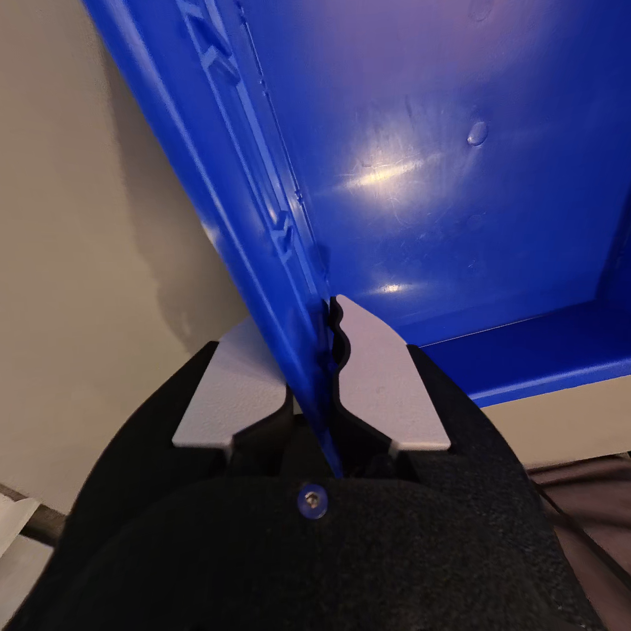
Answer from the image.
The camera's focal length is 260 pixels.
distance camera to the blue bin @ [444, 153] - 13.7 cm.
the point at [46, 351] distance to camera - 18.9 cm.
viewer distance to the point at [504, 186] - 14.7 cm.
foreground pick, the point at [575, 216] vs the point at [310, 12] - The point at [310, 12].
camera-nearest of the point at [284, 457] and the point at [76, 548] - The point at [76, 548].
